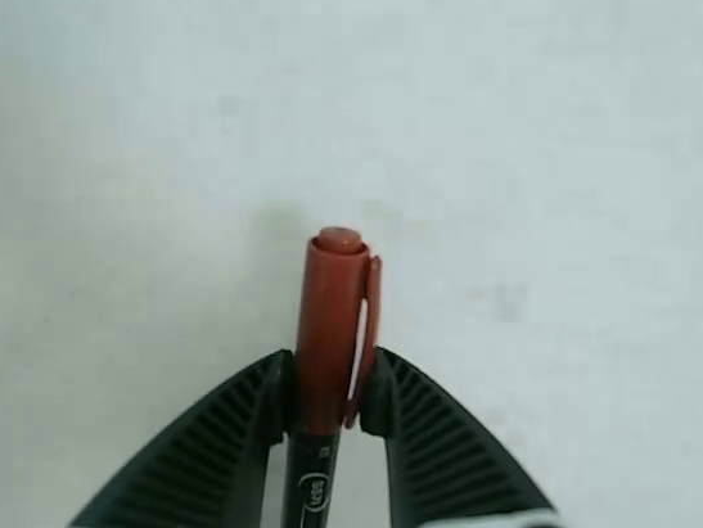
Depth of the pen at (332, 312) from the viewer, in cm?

Maybe 12.4 cm.

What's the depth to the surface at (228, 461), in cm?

That's 9.7 cm.

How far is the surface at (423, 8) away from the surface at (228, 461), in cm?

Looks like 12.4 cm.

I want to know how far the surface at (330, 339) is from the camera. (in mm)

I'd say 126 mm.

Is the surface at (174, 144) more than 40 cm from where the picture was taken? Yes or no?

No.

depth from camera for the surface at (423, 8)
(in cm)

15.6 cm.

